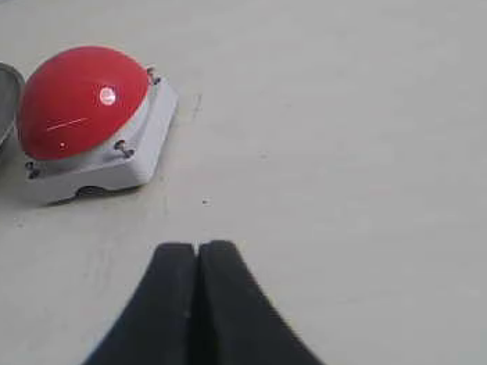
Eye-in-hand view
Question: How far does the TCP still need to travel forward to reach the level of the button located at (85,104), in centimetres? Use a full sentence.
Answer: The approach depth from the fingertips to the button located at (85,104) is about 28.1 centimetres.

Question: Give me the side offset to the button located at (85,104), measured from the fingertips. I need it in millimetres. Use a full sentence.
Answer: I need to move sideways to line up with the button located at (85,104), and the move is 60 millimetres left.

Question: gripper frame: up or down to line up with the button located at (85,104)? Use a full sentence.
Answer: In the gripper's own frame, the vertical direction toward the button located at (85,104) is down.

